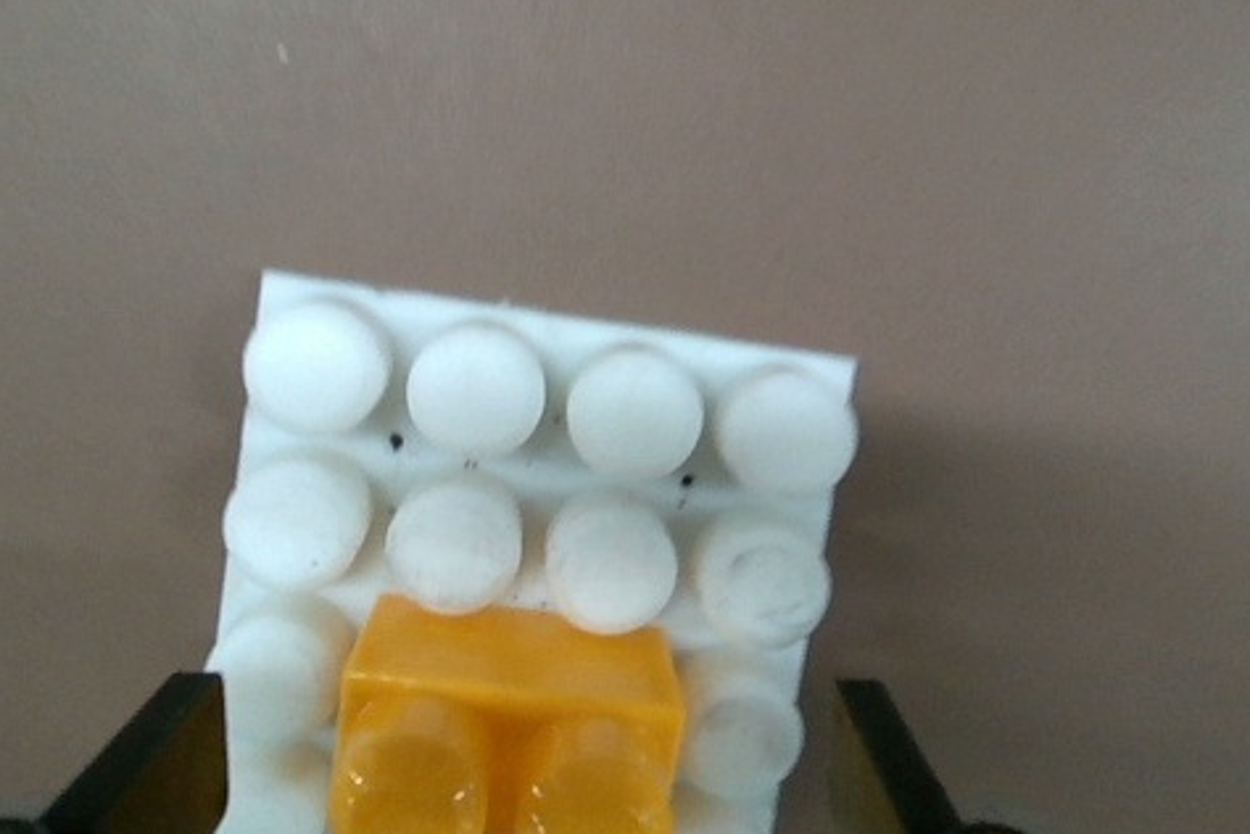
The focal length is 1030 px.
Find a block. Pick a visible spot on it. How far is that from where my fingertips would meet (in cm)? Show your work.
Where the fingertips would meet: pixel (532, 699), depth ~ 16.4 cm
Block: pixel (526, 537), depth ~ 21.6 cm
Forward = object depth - fingertip depth = 21.6 - 16.4 = 5.2 cm
Right of the fingertips ~ -0.4 cm
Down from the fingertips ~ -1.5 cm
Distance = sqrt(forward**2 + right**2 + down**2) = sqrt(5.2**2 + (-0.4)**2 + (-1.5)**2) = 5.4 cm
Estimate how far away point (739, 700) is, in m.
0.207
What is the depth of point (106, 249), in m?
0.215
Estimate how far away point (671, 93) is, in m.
0.220
